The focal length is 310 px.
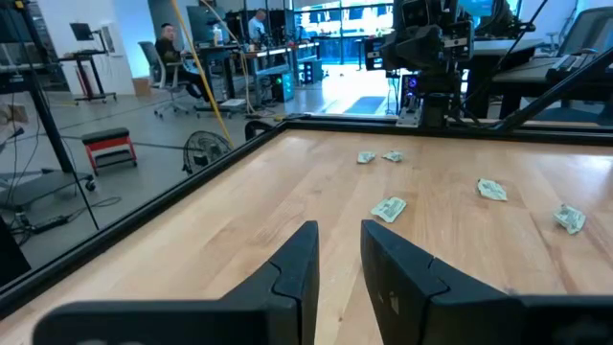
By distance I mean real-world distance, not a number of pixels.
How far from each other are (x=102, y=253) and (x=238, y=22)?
4.662 m

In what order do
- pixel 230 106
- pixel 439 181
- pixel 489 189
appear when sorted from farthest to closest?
1. pixel 230 106
2. pixel 439 181
3. pixel 489 189

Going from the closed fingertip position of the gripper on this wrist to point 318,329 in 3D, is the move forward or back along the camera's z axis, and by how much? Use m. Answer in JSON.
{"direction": "forward", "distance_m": 0.154}

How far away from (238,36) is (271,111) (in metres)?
1.153

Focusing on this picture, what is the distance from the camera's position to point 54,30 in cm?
501.4

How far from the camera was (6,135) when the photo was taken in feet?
7.889

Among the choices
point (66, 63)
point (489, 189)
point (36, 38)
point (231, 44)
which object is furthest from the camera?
point (66, 63)

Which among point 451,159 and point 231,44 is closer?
point 451,159

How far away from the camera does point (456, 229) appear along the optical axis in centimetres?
37.9

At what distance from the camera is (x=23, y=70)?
2.059 metres

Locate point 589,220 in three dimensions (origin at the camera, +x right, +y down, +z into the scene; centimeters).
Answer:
(34.7, 5.6, 37.9)

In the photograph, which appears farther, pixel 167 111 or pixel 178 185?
pixel 167 111

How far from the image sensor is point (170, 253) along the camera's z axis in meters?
0.370

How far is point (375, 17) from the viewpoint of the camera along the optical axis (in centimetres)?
465.4

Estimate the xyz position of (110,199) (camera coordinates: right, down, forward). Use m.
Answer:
(-1.548, 0.187, 2.402)

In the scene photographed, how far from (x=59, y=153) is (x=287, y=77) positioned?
3.420 metres

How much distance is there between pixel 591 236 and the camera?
35.2 cm

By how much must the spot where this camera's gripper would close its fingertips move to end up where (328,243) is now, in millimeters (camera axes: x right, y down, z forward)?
(13, 62, 259)

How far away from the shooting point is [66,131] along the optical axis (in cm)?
420.2

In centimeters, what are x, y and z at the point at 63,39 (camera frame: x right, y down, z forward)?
(-407.8, -226.1, 509.9)

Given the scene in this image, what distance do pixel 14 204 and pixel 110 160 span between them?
37.48 inches

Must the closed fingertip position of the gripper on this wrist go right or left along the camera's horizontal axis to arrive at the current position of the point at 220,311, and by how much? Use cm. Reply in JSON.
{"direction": "left", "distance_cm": 2.0}

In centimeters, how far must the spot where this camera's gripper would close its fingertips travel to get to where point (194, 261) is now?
29.5

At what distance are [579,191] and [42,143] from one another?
391.3cm

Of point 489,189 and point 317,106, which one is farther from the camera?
point 317,106

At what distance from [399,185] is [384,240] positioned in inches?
16.76

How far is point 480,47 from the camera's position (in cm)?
101.7
